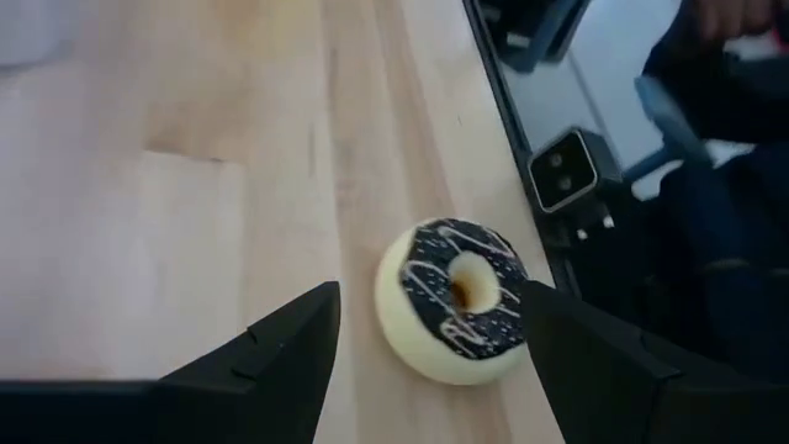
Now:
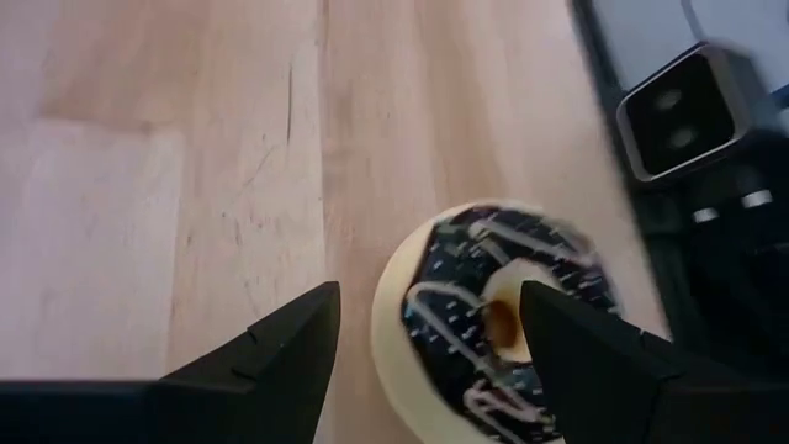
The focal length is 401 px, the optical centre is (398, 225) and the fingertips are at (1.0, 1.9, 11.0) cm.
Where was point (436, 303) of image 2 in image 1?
[421, 273]
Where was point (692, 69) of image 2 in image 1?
[569, 142]
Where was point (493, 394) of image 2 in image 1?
[457, 326]
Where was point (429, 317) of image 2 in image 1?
[418, 281]
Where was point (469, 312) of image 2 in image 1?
[441, 279]
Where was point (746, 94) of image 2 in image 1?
[601, 157]
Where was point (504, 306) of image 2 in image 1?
[458, 286]
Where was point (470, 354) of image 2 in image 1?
[443, 303]
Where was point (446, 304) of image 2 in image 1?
[428, 273]
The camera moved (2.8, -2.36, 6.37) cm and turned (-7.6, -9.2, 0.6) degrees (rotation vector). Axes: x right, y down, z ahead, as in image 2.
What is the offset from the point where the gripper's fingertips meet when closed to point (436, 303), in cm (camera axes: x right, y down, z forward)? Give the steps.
Match in image 1: (421, 273)
Lens distortion: small
Without the rotation = (421, 273) rotated by (7.6, 9.2, -0.6) degrees = (487, 219)
Disparity in y = 219 - 303 = -84 px
Pixels from centre = 219 - 225 = -6 px
Depth = (focal length * move down - pixels from centre * move ahead) / disparity = (401 * (-2.36) - (-6) * 6.37) / (-84) = (-946.36 - (-38.22)) / (-84) = -908.14 / (-84) = 10.8 cm
Right of the camera = (x - centre x) * depth / focal length = (436 - 398) * 10.8 / 401 = 1.0 cm
Down from the camera = (y - centre y) * depth / focal length = (303 - 225) * 10.8 / 401 = 2.1 cm
Offset = (right, down, depth) - fingertips = (1.0, 2.1, 10.8) - (1.0, 1.9, 11.0) = (0.0, 0.2, -0.2) cm
Would the fingertips close on that exact spot? yes
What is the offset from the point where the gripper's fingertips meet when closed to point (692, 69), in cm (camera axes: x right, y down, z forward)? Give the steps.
Match in image 1: (569, 142)
Lens distortion: small
Without the rotation = (569, 142) rotated by (7.6, 9.2, -0.6) degrees = (659, 72)
Disparity in x = 659 - 692 = -33 px
Pixels from centre = 659 - 398 = 261 px
Depth = (focal length * move right - pixels from centre * move ahead) / disparity = (401 * 2.8 - 261 * 6.37) / (-33) = (1122.8 - 1662.57) / (-33) = -539.77 / (-33) = 16.4 cm
Right of the camera ≈ 12.2 cm
Down from the camera ≈ -6.5 cm
Offset = (right, down, depth) - fingertips = (12.2, -6.5, 16.4) - (1.0, 1.9, 11.0) = (11.2, -8.4, 5.4) cm
Would the fingertips close on that exact spot? no
